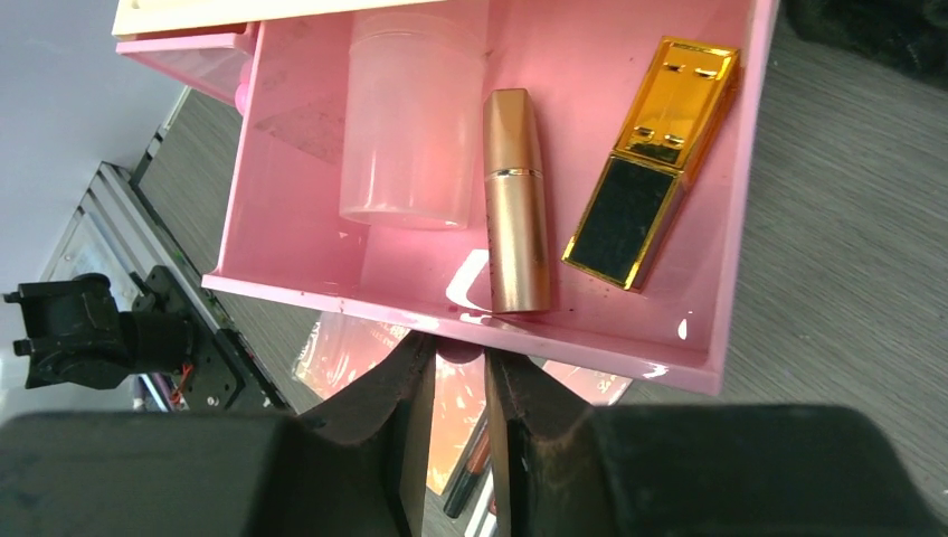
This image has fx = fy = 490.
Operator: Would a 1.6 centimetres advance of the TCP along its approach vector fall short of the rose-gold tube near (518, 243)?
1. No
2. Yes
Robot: 2. Yes
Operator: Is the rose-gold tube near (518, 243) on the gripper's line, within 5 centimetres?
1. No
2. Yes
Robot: 2. Yes
